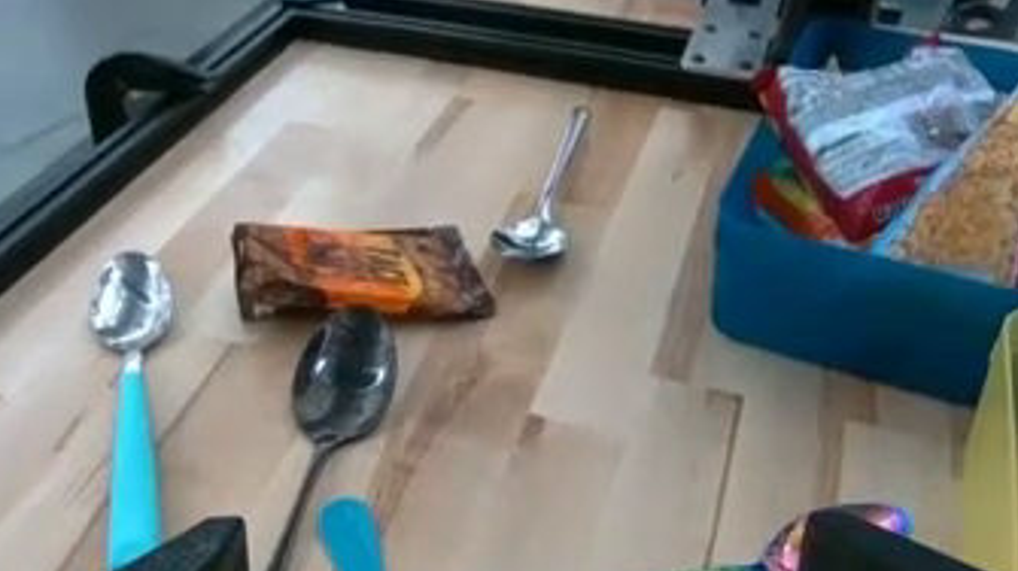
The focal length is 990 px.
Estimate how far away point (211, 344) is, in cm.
46.5
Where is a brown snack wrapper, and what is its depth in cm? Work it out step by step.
Location: (405, 271)
Edges: (235, 270), (478, 270)
Span in pixels = 478 − 235 = 243 px
True span ≈ 12.4 cm
Distance from the camera = focal length × true span / span in pixels = 990 × 12.4 / 243 = 50.5 cm
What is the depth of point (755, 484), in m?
0.402
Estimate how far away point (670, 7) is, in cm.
74.6
